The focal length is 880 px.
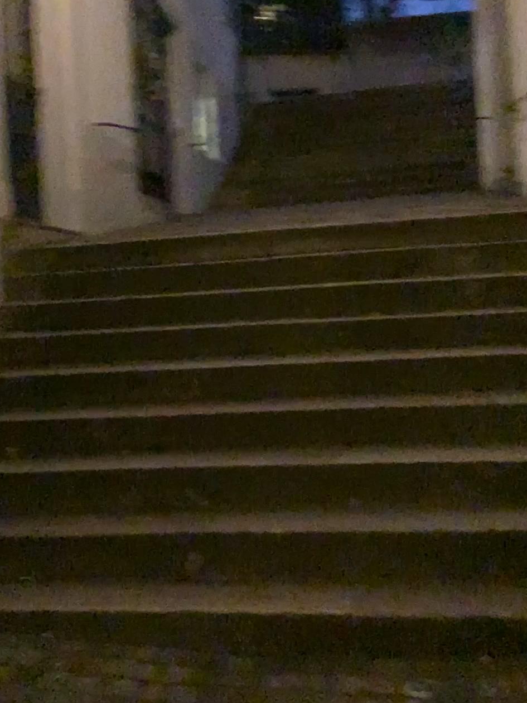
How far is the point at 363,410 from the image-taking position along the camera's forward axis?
3.69 m

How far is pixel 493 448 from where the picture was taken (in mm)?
3350

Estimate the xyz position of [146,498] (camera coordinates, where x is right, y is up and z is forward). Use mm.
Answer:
(-454, -568, 3483)

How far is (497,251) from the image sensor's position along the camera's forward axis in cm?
463

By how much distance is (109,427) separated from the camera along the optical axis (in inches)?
151

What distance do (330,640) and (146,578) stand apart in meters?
0.71

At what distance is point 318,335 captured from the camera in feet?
14.1

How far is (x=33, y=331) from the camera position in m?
4.61

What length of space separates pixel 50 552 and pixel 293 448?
100cm

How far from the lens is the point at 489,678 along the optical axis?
2.49 metres

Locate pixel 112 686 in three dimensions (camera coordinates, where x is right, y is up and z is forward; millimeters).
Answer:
(-421, -936, 2560)

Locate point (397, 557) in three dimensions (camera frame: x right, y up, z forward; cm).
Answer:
(45, -68, 299)

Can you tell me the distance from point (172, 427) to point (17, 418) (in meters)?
0.74

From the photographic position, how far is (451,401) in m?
3.66

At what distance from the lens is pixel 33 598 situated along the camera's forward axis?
3.02 metres
